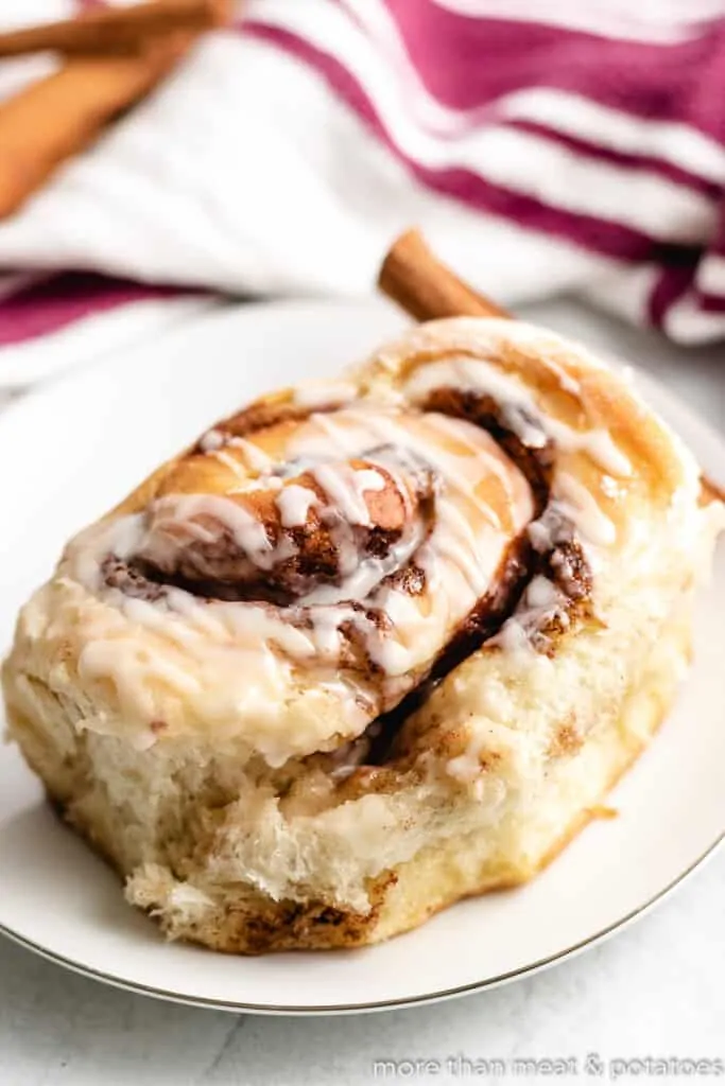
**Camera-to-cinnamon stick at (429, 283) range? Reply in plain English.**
The z-distance from the camera to the cinnamon stick at (429, 283) is 353 mm.

